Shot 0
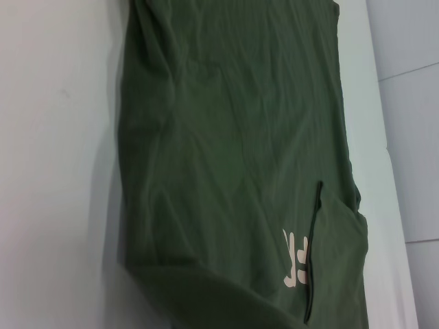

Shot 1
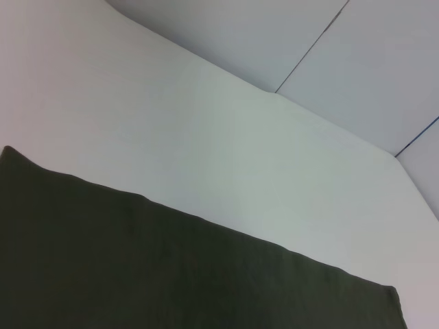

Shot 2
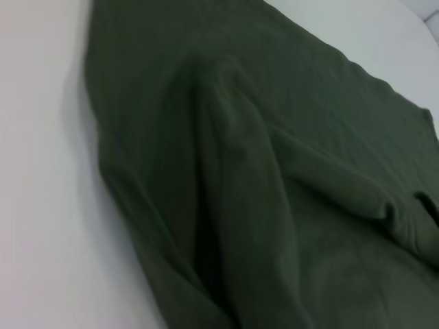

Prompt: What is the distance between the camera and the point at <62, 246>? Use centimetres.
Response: 18.4cm

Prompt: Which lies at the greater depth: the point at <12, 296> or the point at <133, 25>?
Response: the point at <133, 25>

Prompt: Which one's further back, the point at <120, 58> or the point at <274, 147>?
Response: the point at <274, 147>

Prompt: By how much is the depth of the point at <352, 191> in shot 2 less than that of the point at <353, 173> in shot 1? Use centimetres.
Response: 46.3cm

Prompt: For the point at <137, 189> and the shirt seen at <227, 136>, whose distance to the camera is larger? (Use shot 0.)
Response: the shirt seen at <227, 136>

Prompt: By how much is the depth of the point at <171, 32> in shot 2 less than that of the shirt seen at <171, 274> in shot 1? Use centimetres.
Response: 6.1cm

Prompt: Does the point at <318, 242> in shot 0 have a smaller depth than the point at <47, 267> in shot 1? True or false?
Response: false

